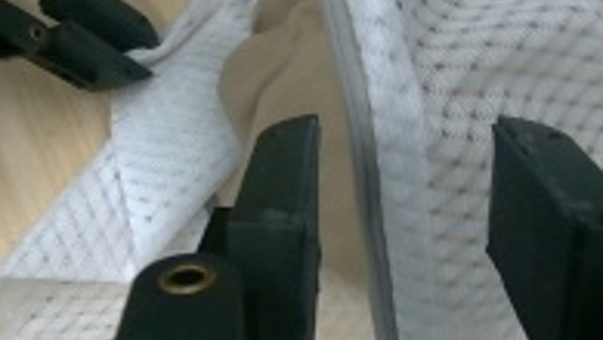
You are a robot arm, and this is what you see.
Q1. What's the camera depth reading for the spot at pixel (190, 134) (centimeters)? Digits only.
A1. 25.6

Q2. 10 centimeters: is the spot at pixel (224, 153) farther than that from the camera?
A2. Yes.

Q3. distance from camera to the spot at pixel (140, 221) (centimeters)? Digits only.
A3. 24.8

Q4. What's the distance to the spot at pixel (344, 310) from the camera position (centimeters)? Digits only.
A4. 23.8

